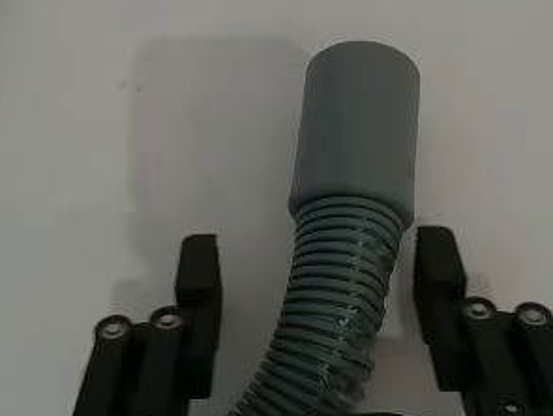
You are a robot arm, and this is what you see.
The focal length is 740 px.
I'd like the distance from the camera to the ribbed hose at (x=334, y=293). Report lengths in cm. 15 centimetres
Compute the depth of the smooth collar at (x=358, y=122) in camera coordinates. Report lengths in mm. 154 millimetres
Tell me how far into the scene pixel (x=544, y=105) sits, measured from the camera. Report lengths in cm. 18 centimetres
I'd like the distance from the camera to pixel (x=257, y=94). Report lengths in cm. 19 centimetres
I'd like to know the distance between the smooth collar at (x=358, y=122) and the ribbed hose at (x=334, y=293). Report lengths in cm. 4 centimetres
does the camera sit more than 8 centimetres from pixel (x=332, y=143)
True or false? true
